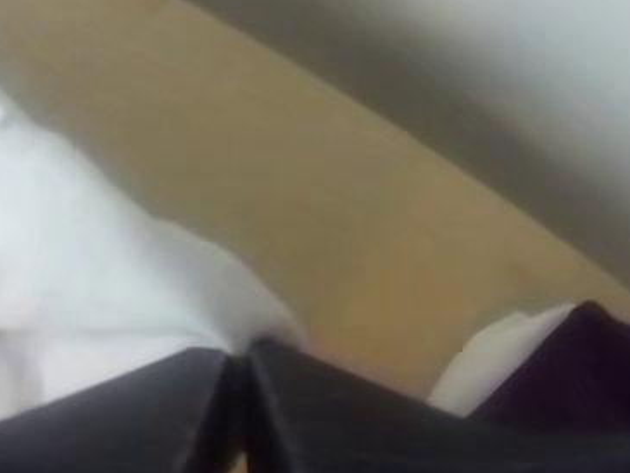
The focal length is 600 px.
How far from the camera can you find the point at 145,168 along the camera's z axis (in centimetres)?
31.1

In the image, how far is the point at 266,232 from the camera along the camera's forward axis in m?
0.311

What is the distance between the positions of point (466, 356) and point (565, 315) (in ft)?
0.187

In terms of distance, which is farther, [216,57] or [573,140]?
[573,140]

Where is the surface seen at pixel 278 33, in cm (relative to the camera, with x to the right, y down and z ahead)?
(-3.8, -22.6, 63.5)

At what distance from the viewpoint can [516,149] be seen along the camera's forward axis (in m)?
0.576

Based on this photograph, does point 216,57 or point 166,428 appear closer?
point 166,428

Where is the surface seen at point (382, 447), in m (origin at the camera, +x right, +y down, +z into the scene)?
(0.007, 0.020, 0.053)

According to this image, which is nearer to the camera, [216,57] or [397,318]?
[397,318]

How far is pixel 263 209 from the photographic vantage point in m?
0.316

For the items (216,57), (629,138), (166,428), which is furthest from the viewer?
(629,138)

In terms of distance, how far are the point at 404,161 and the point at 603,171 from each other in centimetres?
29.2

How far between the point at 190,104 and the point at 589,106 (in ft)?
1.167

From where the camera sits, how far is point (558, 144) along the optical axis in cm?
53.9

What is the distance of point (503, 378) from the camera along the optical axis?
0.271 m

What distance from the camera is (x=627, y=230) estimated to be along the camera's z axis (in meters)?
0.565

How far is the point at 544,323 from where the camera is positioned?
11.53 inches

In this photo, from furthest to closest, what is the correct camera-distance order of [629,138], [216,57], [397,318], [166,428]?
[629,138], [216,57], [397,318], [166,428]

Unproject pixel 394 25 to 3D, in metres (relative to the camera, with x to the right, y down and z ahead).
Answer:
(0.079, -0.200, 0.540)

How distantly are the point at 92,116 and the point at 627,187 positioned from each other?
1.587 feet

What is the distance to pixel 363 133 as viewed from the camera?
0.353 meters

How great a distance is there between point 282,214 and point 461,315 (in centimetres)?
11.2

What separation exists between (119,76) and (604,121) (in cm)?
41.2
